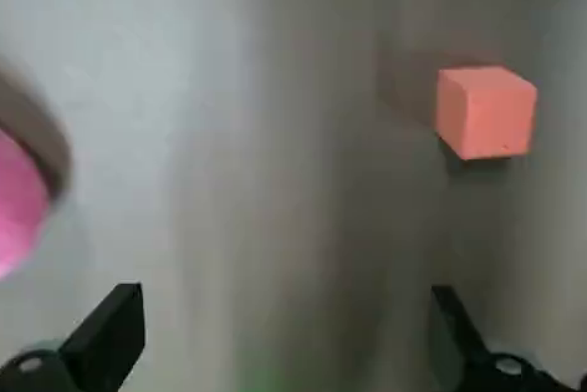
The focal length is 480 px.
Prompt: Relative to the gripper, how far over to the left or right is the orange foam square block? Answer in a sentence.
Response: My estimate is 14.3 cm right.

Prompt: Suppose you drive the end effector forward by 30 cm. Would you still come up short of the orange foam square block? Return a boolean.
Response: false

